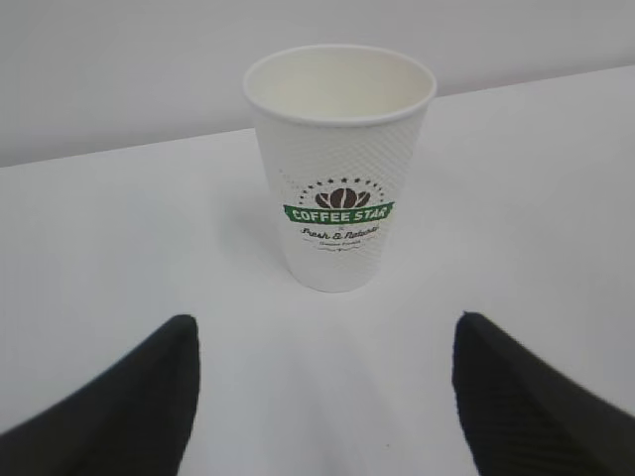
camera depth of the cup near [340, 164]: 223 mm
camera-to-spot at pixel [269, 132] distance: 221 mm
the spot at pixel [16, 300] observed depth: 287 mm
nearer to lens (the spot at pixel [390, 349] / the spot at pixel [520, 42]): The spot at pixel [390, 349]
